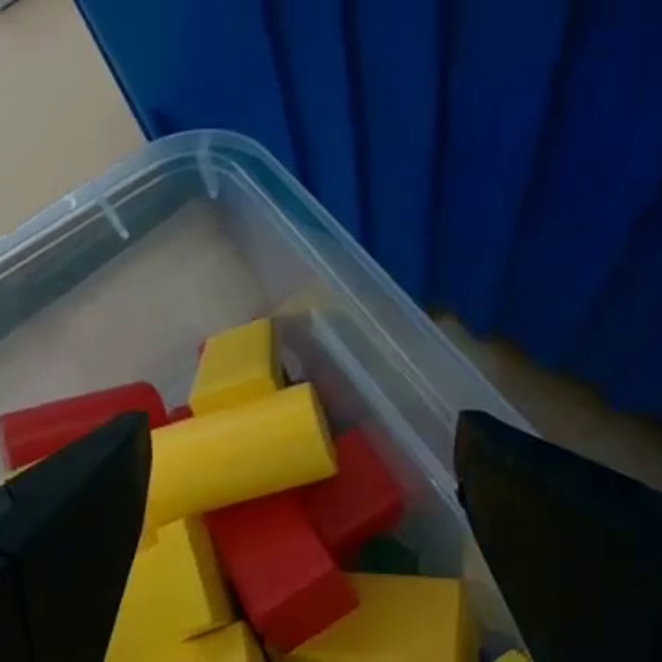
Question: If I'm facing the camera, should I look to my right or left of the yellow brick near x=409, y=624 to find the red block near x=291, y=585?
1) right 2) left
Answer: 1

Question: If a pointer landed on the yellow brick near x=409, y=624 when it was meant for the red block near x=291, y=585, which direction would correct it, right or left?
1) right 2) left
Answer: 2

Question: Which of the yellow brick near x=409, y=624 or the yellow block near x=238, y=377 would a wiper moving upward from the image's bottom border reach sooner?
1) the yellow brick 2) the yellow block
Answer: 1

